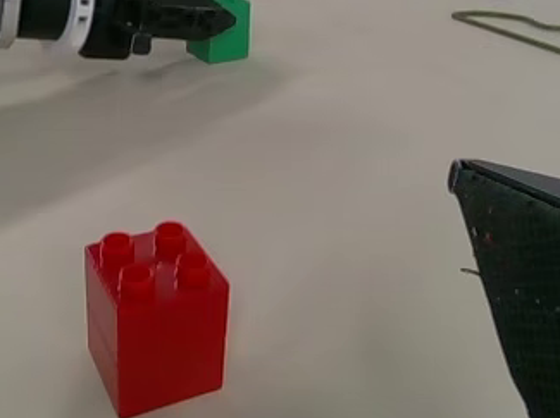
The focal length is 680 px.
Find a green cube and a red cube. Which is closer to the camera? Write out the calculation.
Green cube: pixel (231, 45), depth ≈ 44.7 cm
Red cube: pixel (155, 289), depth ≈ 17.7 cm
Compare the depths: 17.7 < 44.7
Closer to the camera: red cube
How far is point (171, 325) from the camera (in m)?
0.176
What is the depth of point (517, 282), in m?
0.085
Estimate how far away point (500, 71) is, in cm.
44.9
